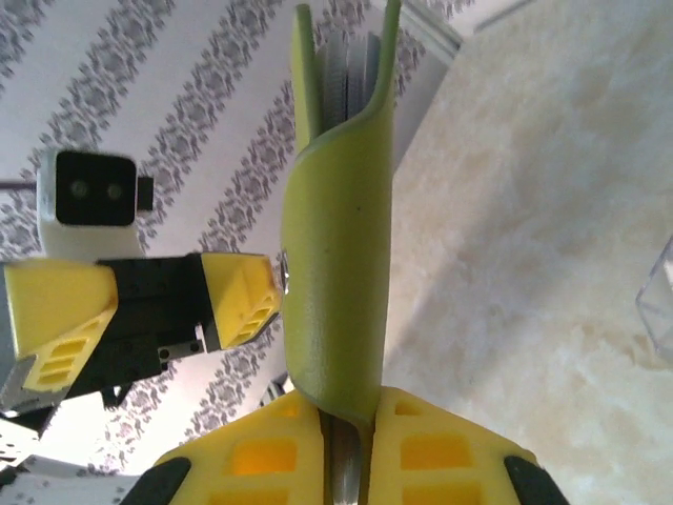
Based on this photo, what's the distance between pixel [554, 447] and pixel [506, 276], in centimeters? Estimated: 16.0 cm.
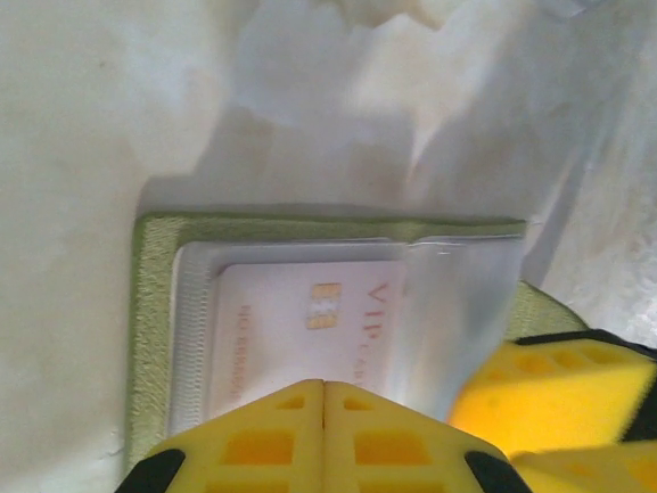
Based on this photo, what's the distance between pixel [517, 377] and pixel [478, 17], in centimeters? Estimated: 11.1 cm.
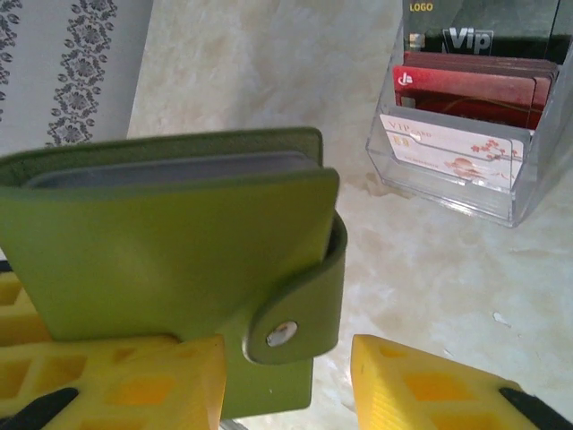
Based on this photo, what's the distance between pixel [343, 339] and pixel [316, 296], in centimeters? Estimated: 22.7 cm.
